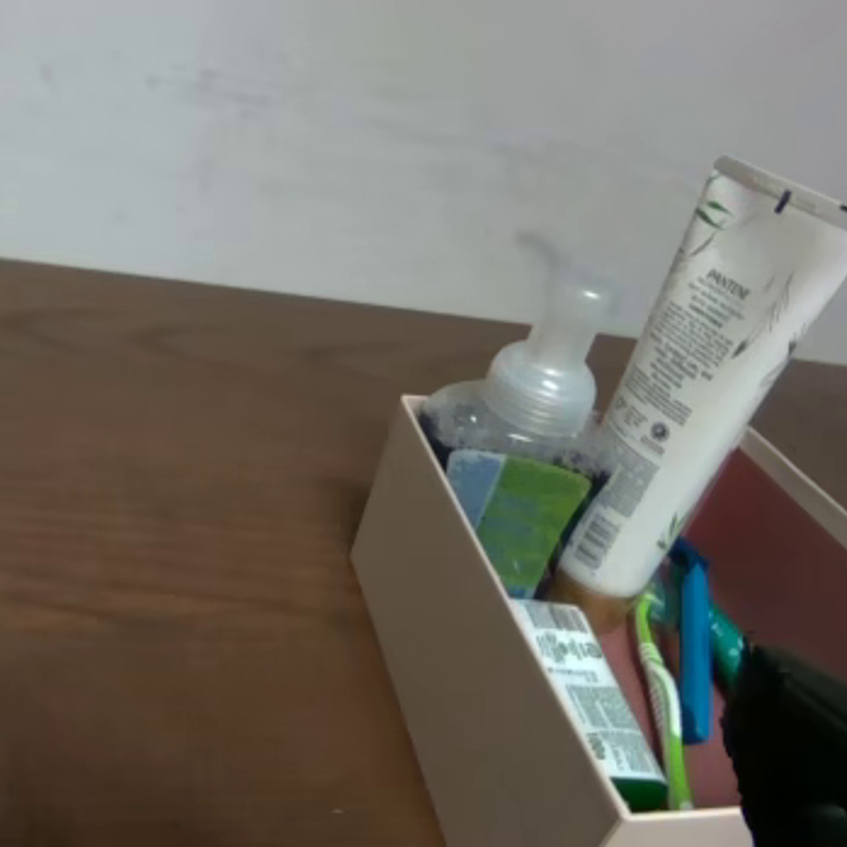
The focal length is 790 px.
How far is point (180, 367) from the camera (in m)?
0.497
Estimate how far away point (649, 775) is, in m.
0.274
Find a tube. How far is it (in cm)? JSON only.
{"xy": [775, 241], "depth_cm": 28.5}
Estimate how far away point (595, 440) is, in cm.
31.5
